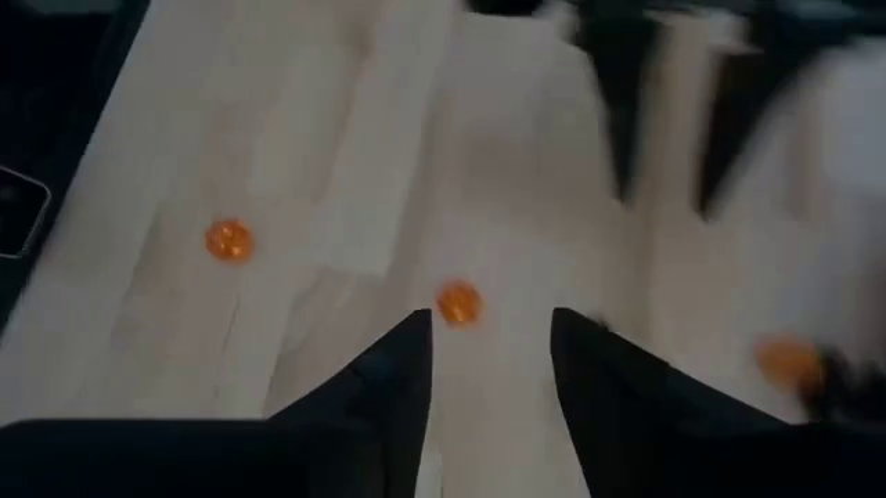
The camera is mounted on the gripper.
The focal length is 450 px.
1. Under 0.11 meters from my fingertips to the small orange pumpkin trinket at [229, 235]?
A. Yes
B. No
B.
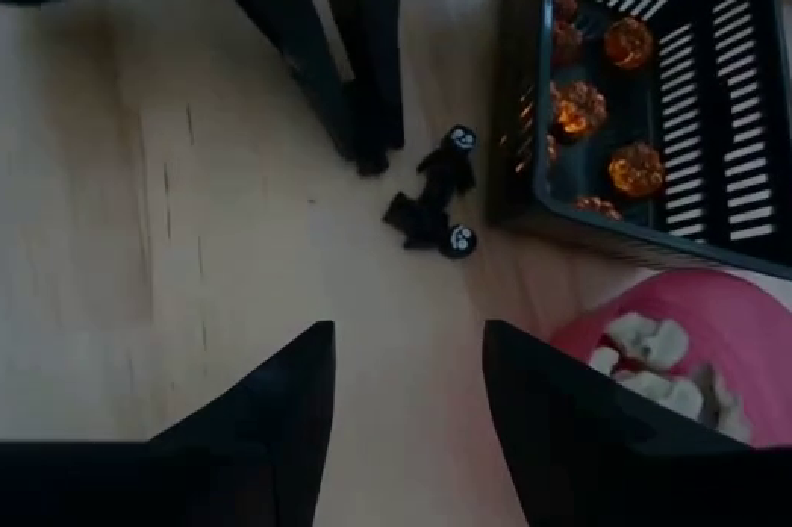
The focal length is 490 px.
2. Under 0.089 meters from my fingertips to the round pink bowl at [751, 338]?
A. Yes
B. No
B.
